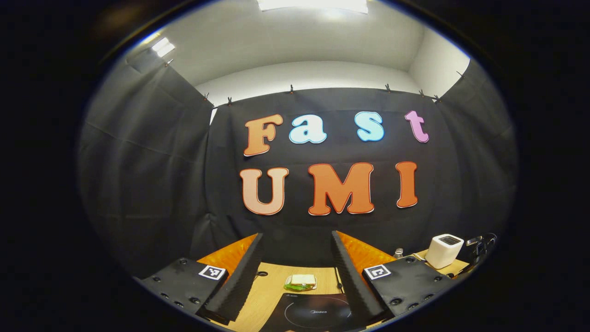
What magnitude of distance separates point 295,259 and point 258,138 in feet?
2.858

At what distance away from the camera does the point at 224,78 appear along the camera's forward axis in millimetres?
2079

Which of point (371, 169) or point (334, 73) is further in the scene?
point (334, 73)

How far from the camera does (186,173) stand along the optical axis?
0.708m

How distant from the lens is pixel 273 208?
30.61 inches

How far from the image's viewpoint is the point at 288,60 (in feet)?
6.301

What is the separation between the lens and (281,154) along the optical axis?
832mm

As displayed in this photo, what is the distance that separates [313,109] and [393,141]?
1.742 ft

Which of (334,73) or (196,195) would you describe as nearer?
(196,195)

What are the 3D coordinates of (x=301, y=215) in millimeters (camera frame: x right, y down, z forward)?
(36, 295, 740)

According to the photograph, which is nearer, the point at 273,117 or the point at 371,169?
the point at 371,169

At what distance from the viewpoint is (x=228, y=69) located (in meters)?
1.991

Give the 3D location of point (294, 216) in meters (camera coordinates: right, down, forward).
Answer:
(-0.001, 0.307, 0.749)

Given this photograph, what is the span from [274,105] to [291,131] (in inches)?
11.34

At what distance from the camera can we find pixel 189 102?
2.526ft

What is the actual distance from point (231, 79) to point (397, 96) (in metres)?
2.580

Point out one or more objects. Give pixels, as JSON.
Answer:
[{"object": "sandwich", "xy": [300, 281]}, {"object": "cooktop", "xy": [313, 313]}]

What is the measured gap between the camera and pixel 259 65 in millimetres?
2011
